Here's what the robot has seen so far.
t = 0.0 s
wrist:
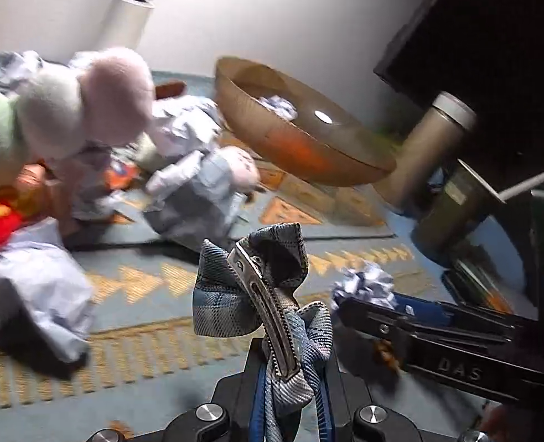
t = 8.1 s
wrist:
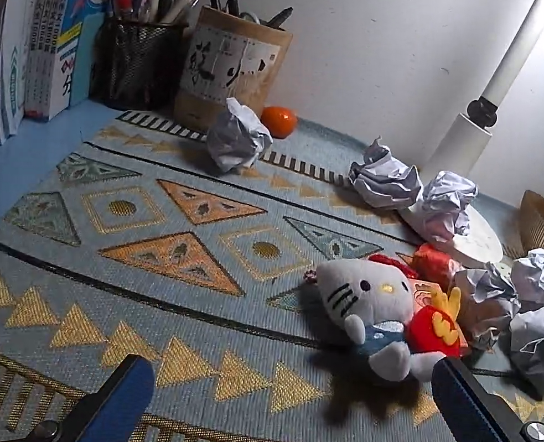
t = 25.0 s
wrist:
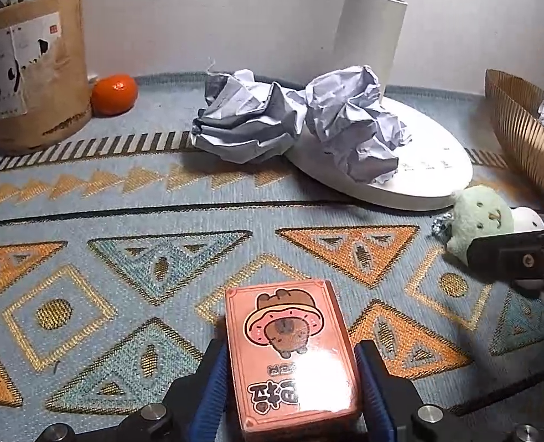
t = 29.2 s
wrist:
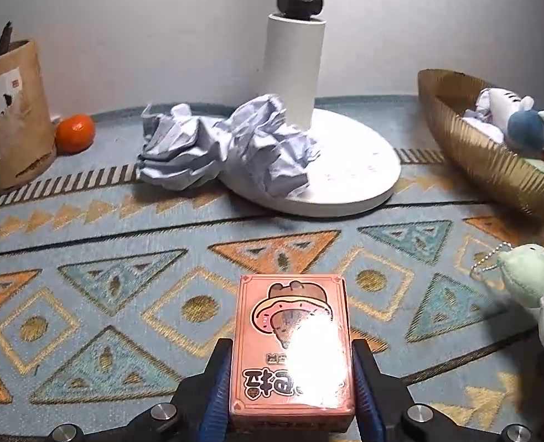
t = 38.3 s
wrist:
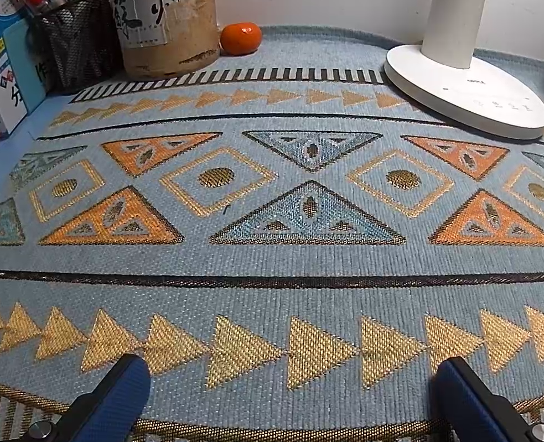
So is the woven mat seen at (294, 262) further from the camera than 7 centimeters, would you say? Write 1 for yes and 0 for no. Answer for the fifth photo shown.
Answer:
1
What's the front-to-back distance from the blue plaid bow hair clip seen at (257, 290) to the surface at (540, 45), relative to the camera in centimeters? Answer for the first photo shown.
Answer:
24.9 centimeters
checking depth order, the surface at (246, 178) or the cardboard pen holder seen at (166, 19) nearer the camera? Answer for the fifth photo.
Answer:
the surface at (246, 178)
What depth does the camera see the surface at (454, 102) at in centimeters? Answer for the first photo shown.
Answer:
42.2 centimeters
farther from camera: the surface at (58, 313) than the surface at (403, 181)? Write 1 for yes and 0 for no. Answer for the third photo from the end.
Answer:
0
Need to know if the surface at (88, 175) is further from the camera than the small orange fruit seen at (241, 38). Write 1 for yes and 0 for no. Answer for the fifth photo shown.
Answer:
0
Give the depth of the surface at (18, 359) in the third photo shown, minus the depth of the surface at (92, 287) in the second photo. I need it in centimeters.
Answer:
-4.7 centimeters
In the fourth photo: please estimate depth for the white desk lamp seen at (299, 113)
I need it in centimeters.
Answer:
27.8 centimeters
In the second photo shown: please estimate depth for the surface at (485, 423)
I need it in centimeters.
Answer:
6.1 centimeters
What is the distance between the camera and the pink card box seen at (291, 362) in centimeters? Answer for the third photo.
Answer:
10.4 centimeters
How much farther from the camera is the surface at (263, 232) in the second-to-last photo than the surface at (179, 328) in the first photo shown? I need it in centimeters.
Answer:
4.6 centimeters
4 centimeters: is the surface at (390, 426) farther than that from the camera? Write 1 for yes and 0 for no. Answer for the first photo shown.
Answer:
1
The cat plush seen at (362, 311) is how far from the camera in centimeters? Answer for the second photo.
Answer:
16.4 centimeters
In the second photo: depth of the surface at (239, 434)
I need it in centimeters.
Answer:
12.1 centimeters
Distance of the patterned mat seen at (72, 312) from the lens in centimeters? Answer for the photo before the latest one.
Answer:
16.1 centimeters
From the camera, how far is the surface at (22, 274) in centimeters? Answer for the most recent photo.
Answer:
14.0 centimeters
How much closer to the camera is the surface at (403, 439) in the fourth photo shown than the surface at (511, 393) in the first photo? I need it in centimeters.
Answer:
4.6 centimeters
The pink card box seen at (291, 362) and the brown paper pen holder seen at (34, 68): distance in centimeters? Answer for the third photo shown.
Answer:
24.4 centimeters
